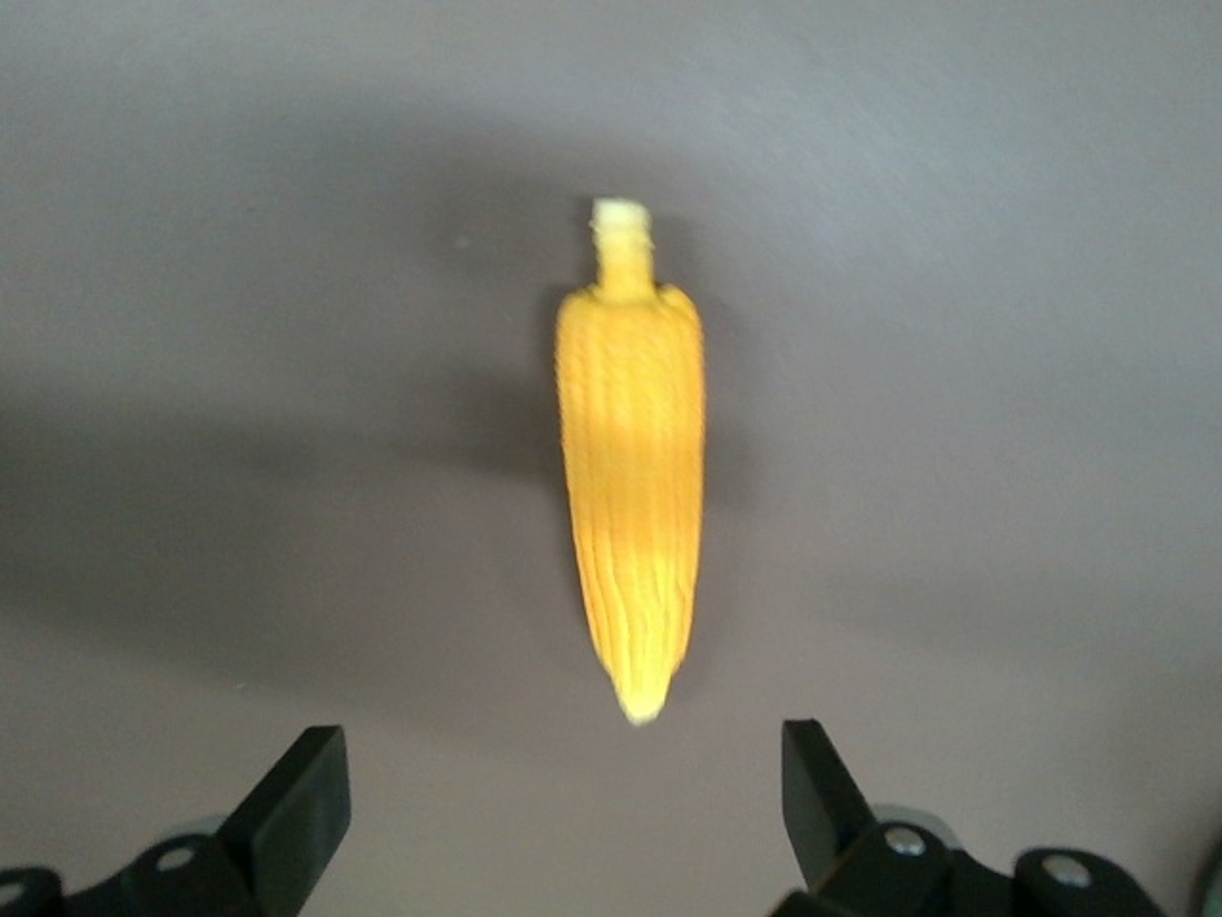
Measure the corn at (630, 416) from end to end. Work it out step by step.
Actual span ≈ 19.8 cm
Endpoints: (630, 203), (630, 721)
Apparent span = 721 − 203 = 518 px
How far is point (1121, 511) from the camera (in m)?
0.28
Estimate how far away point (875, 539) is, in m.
0.30
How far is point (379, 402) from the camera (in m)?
0.29
